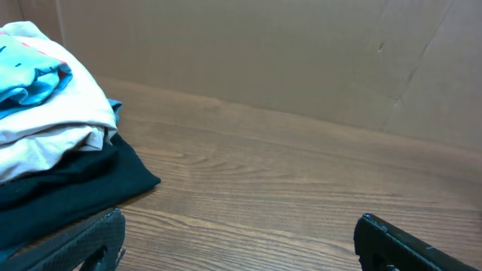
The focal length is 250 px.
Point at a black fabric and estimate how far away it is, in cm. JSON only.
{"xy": [46, 210], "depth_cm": 23.5}
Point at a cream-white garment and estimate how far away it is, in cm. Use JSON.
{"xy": [65, 124], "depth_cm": 24.7}
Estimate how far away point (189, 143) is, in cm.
42.7
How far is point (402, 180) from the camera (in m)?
0.455
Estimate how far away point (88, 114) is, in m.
0.260
